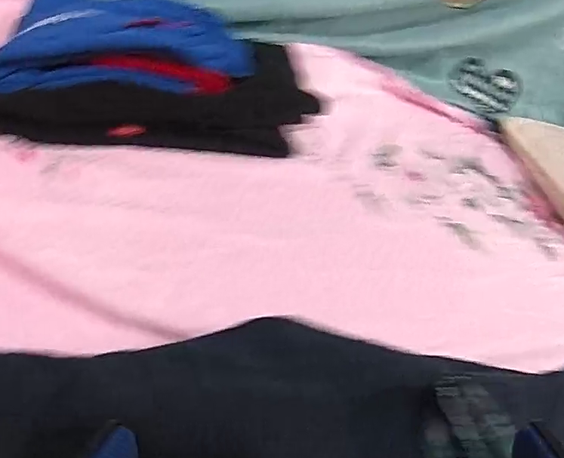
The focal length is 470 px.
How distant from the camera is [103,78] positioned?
1.151ft

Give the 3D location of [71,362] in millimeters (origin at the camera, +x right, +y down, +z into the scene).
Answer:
(-89, 53, 174)

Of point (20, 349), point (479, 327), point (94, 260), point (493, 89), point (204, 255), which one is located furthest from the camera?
point (493, 89)

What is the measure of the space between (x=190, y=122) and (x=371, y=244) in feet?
0.584

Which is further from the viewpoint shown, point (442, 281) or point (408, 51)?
point (408, 51)

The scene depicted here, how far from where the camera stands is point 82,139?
334 millimetres

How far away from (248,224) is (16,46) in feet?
0.826

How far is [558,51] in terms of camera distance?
76.8 cm

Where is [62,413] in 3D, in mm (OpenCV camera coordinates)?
(-86, 68, 155)

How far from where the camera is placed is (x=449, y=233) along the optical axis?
17.22 inches

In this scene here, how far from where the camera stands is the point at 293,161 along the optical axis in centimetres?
42.7

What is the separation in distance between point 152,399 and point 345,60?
1.848 ft

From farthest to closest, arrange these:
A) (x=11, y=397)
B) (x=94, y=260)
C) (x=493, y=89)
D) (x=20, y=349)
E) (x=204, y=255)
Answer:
1. (x=493, y=89)
2. (x=204, y=255)
3. (x=94, y=260)
4. (x=20, y=349)
5. (x=11, y=397)

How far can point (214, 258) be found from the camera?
0.959 feet

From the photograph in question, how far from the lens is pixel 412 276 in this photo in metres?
0.353

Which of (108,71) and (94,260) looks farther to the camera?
(108,71)

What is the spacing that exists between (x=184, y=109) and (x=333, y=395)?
0.866 feet

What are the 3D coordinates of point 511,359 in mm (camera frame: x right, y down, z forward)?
(173, 95, 311)

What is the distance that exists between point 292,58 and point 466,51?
1.345 ft

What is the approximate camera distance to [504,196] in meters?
0.582

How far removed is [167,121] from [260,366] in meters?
0.236

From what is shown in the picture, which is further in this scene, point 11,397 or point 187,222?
point 187,222

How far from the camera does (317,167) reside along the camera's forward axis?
43.7 centimetres
